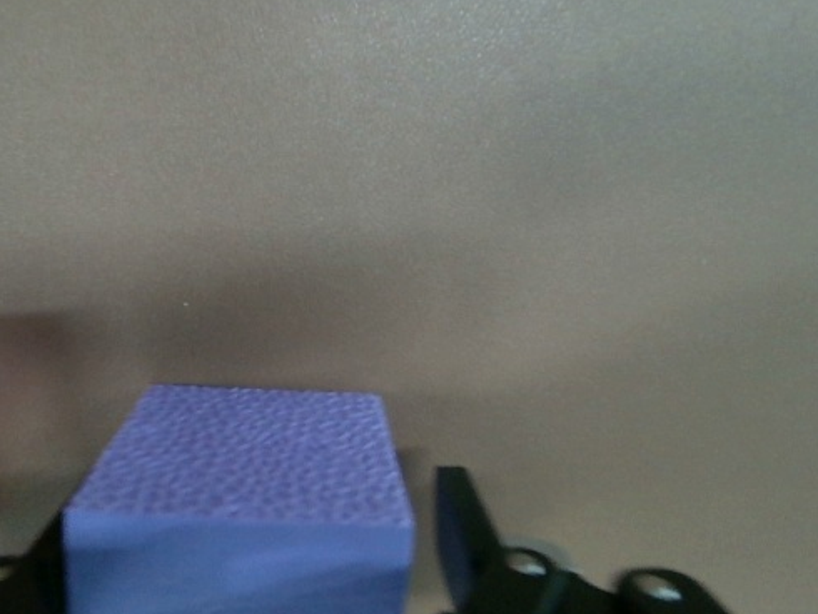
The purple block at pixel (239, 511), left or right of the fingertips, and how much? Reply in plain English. Relative to the jaws, the side-to-side position of the purple block at pixel (239, 511) is 4 mm left.
